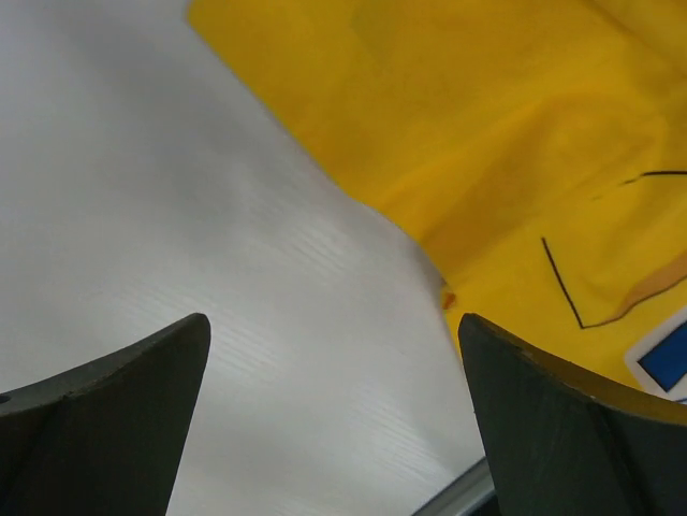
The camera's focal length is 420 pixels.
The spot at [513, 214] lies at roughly 20.6 centimetres from the camera.
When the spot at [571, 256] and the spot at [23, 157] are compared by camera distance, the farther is the spot at [571, 256].
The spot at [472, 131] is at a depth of 18.5 centimetres.
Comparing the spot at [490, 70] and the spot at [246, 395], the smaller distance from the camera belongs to the spot at [490, 70].
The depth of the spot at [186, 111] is 17.0 centimetres.
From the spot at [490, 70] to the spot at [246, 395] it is 20.4 centimetres.
